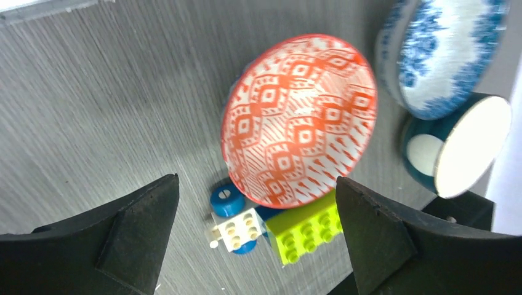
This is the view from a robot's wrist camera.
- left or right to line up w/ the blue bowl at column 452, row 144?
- right
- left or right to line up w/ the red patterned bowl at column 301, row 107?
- right
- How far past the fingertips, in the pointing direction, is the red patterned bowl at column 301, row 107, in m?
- about 0.080 meters
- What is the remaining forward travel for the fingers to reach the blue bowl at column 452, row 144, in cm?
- about 8.0 centimeters
